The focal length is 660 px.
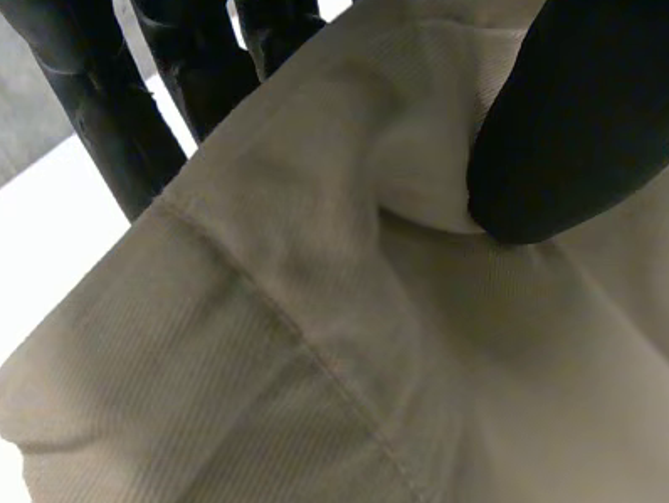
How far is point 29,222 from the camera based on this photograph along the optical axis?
65.1 cm

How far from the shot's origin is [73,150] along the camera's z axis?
2.407 feet

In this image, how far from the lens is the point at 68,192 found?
671 millimetres

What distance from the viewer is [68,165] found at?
0.71 m
